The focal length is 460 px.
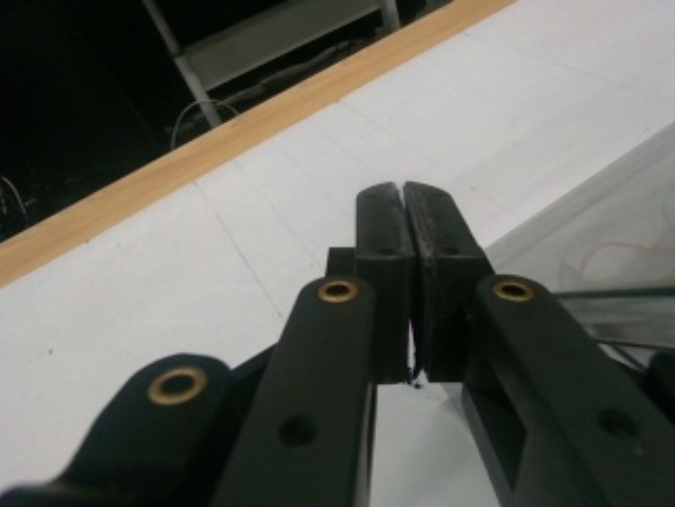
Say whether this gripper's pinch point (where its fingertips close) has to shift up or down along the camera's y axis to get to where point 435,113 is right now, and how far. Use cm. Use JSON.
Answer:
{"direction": "up", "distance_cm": 8.9}

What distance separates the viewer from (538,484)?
56 millimetres

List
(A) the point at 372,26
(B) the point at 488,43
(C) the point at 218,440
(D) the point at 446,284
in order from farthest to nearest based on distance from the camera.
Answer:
(A) the point at 372,26
(B) the point at 488,43
(D) the point at 446,284
(C) the point at 218,440

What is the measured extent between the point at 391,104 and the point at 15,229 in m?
1.594

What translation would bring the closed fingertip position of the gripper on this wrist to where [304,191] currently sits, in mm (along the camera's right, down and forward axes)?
(-33, -34, 177)

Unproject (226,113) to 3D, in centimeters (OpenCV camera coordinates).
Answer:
(-37.0, -47.4, 158.4)

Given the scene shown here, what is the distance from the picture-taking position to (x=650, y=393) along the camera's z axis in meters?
0.059

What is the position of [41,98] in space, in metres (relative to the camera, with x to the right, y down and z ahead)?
(-0.883, -0.465, 1.444)

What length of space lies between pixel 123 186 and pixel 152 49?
3.980 ft

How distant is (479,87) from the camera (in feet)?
1.001

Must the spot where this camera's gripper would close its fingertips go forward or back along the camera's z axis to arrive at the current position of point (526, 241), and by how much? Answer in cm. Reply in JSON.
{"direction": "forward", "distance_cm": 10.0}

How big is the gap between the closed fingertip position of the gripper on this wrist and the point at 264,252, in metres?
0.160

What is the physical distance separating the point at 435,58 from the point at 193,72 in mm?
1318

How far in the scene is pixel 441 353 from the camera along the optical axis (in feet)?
0.291

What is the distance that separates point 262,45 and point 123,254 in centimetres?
145.3

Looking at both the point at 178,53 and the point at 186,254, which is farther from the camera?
the point at 178,53

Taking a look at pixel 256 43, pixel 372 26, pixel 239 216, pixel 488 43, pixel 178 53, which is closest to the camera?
pixel 239 216

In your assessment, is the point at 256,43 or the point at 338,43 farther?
the point at 338,43

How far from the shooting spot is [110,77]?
1384 mm

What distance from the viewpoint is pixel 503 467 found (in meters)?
0.068

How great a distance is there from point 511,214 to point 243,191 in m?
0.169

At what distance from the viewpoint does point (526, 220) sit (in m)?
0.215

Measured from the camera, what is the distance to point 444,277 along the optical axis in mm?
86

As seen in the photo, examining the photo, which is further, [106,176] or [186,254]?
[106,176]

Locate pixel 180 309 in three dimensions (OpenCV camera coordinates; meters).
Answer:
(-0.081, 0.029, 0.246)

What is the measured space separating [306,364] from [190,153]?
1.213ft

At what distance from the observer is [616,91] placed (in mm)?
260
